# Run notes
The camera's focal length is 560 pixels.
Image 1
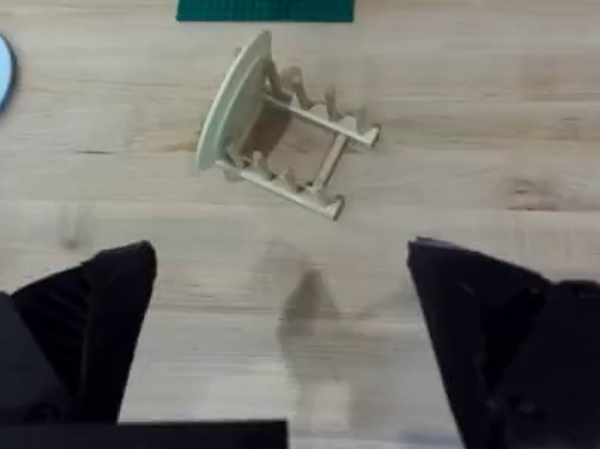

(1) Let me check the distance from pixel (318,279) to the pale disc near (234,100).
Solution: Roughly 6.3 inches.
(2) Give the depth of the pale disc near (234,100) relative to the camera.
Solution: Roughly 14.8 inches.
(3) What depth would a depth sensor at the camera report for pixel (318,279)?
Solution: Roughly 17.6 inches.
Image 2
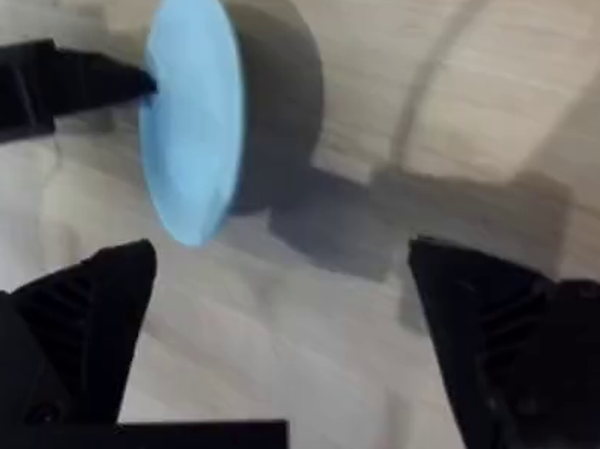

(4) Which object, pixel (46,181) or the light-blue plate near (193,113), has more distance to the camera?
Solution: Pixel (46,181).
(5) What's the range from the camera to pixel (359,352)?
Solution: Roughly 10.6 inches.
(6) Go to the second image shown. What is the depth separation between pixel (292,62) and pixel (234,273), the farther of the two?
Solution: Roughly 2.0 inches.
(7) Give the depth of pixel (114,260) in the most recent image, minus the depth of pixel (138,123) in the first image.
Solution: -12.6 inches.
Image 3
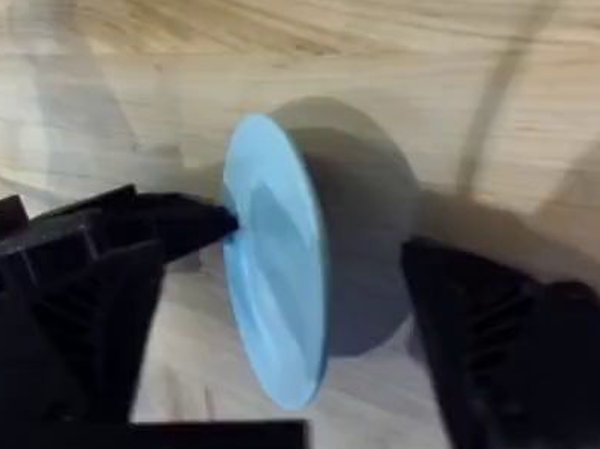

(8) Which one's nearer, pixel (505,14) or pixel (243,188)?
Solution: Pixel (505,14).
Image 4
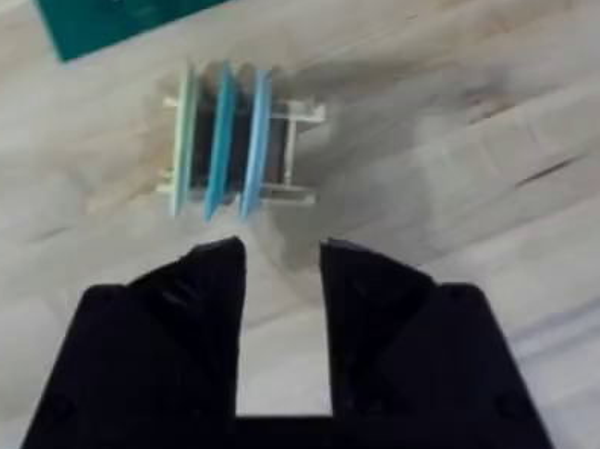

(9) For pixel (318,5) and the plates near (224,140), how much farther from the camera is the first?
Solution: Roughly 3.9 inches.
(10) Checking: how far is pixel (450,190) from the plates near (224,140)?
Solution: Roughly 8.0 inches.
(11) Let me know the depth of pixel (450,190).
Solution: Roughly 17.8 inches.
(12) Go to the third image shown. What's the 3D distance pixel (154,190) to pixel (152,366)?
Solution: Roughly 4.6 inches.
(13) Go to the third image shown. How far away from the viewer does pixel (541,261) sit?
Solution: Roughly 7.1 inches.
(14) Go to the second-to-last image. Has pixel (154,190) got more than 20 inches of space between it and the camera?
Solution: No.
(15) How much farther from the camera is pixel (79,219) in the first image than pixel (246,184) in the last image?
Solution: 3.2 inches.
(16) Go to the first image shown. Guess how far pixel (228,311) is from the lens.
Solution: Roughly 17.7 inches.
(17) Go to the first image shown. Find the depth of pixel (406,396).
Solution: Roughly 16.8 inches.
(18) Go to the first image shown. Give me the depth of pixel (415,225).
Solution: Roughly 17.6 inches.
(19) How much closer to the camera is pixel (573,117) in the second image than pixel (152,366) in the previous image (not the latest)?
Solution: 5.8 inches.
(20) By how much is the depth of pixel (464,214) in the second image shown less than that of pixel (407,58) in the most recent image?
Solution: 8.6 inches.
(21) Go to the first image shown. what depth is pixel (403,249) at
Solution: Roughly 17.5 inches.
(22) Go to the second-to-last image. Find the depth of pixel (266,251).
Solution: Roughly 8.8 inches.
